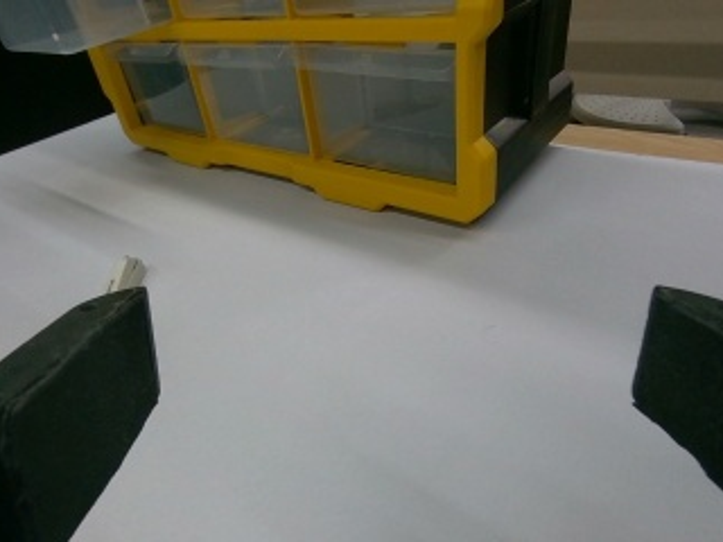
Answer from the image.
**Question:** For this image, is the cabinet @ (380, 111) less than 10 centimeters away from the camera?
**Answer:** no

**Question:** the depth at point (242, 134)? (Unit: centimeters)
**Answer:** Maybe 39.8 centimeters.

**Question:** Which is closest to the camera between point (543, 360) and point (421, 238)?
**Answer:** Point (543, 360), by the look of it.

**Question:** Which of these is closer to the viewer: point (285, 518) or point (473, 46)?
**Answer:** Looks like point (285, 518).

